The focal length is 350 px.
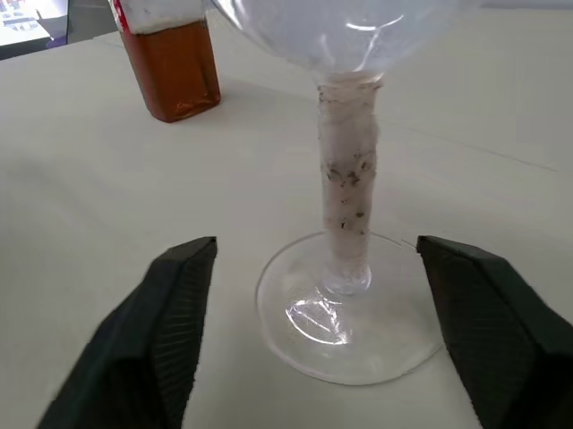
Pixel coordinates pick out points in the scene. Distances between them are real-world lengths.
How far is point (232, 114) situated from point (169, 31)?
72mm

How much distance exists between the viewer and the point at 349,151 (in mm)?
84

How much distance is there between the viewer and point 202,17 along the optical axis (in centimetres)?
25.1

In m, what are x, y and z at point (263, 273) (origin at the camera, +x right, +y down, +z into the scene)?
(-0.008, 0.023, 0.142)

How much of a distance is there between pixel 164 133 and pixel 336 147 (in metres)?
0.215

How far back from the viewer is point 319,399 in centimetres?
10.0

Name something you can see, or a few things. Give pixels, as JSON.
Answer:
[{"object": "wine glass", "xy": [347, 179]}]

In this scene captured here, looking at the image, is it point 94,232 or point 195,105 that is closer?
point 94,232

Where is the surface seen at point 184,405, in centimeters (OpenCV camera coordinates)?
(-2.0, 3.9, 7.2)

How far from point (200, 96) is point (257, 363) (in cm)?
23.1

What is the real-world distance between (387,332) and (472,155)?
0.415 feet

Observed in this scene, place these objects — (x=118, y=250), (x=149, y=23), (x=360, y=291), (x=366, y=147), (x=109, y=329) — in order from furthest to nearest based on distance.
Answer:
(x=149, y=23) → (x=118, y=250) → (x=360, y=291) → (x=366, y=147) → (x=109, y=329)

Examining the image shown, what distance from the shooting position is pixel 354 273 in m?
0.120

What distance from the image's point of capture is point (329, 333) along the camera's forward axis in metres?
0.118

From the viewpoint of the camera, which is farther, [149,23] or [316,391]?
[149,23]

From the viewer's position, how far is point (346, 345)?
0.114 metres

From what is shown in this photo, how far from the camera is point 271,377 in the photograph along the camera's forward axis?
104mm

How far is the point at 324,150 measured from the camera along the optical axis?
0.281 feet
